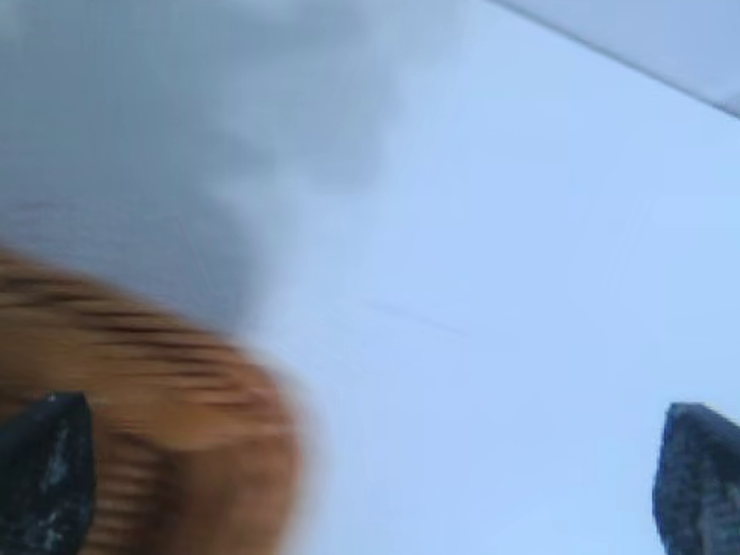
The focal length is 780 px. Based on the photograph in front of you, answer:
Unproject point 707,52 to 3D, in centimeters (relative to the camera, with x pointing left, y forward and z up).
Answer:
(-11.9, 27.4, 8.0)

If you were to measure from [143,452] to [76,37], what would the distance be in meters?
0.147

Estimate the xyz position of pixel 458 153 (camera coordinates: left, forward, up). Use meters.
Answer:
(-0.032, 0.281, 0.045)

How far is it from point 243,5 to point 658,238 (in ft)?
0.570

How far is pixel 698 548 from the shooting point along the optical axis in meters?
0.110

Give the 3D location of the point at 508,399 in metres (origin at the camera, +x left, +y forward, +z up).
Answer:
(-0.049, 0.275, -0.043)

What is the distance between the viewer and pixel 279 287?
10.74 inches

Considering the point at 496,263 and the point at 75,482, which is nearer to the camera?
the point at 75,482

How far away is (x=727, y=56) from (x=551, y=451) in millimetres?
152

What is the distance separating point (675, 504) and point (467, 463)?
0.159 meters

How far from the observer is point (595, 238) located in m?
0.284

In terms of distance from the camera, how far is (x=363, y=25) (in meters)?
0.277

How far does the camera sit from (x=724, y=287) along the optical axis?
288 millimetres

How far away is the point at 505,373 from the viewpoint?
0.905 feet

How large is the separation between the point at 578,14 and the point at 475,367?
0.132 m

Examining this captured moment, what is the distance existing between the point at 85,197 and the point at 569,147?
0.572ft

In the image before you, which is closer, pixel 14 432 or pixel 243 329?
pixel 14 432

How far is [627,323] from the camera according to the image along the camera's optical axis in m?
0.282

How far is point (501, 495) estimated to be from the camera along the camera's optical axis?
27.2cm

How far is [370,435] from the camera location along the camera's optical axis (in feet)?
0.884
